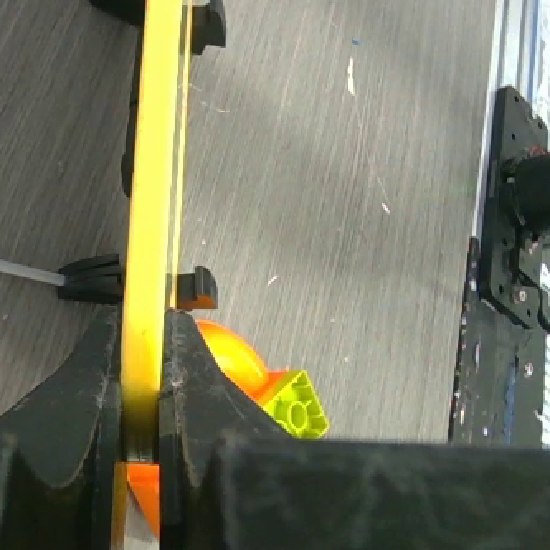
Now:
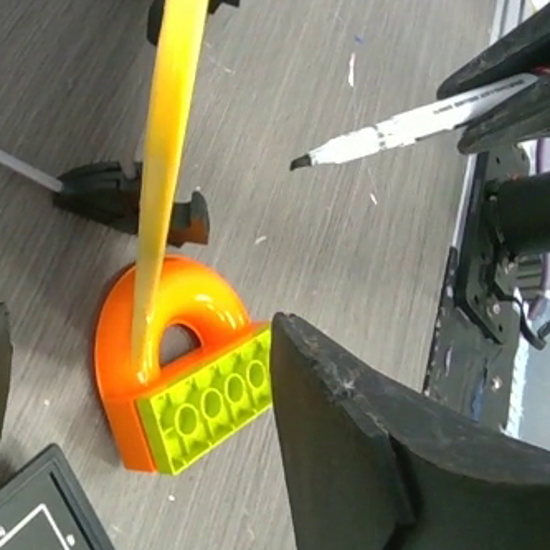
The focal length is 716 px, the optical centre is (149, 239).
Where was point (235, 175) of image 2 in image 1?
[240, 220]
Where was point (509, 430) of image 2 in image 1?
[545, 413]
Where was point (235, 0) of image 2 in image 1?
[220, 41]
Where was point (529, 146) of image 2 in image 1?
[544, 112]
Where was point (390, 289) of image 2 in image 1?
[411, 298]
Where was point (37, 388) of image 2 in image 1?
hidden
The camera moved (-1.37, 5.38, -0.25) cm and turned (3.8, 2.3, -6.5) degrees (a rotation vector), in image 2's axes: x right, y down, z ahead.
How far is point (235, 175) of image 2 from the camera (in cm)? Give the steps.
Same point in image 1: (240, 220)
Lens distortion: small
Corrected for the turn = (240, 220) rotated by (-3.8, -2.3, 6.5) degrees = (210, 276)
Disparity in y = 276 - 175 = 101 px
Pixels from centre = 276 - 239 = 37 px
Depth = (focal length · move down - pixels from centre · move ahead) / disparity = (716 · 5.38 - 37 · (-0.25)) / 101 = (3852.08 - (-9.25)) / 101 = 3861.33 / 101 = 38.2 cm
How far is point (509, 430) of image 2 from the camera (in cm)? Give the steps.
Same point in image 1: (545, 413)
Lens distortion: small
Corrected for the turn = (545, 413) rotated by (-3.8, -2.3, 6.5) degrees = (491, 502)
Disparity in y = 502 - 430 = 72 px
Pixels from centre = 502 - 239 = 263 px
Depth = (focal length · move down - pixels from centre · move ahead) / disparity = (716 · 5.38 - 263 · (-0.25)) / 72 = (3852.08 - (-65.75)) / 72 = 3917.83 / 72 = 54.4 cm
